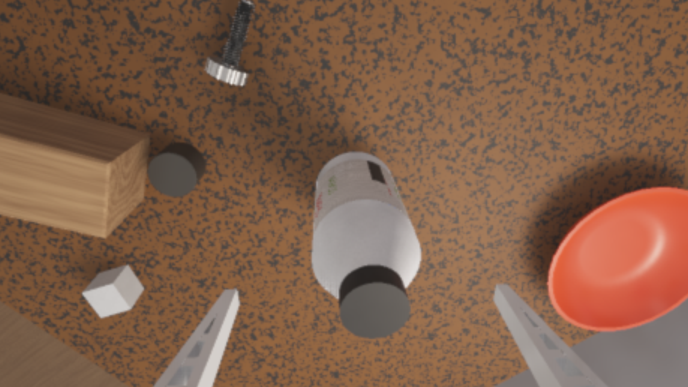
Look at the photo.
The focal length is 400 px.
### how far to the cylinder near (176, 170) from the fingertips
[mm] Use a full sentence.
From the fingertips, the distance to the cylinder near (176, 170) comes to 157 millimetres.

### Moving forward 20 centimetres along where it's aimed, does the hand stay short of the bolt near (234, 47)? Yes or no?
No.

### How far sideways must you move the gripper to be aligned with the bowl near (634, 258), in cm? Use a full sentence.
The sideways correction needed to align the end effector with the bowl near (634, 258) is 22.4 centimetres to the right.

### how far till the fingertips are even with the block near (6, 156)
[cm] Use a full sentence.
Depth-wise, along the approach, the block near (6, 156) lies in front of the fingers by 7.4 centimetres.

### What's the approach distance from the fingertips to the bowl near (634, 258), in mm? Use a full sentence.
Measured along the approach axis, the fingertips are short of the bowl near (634, 258) by 140 millimetres.

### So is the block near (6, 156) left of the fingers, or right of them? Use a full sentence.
To bring the tool in line with the block near (6, 156), nudge it left.

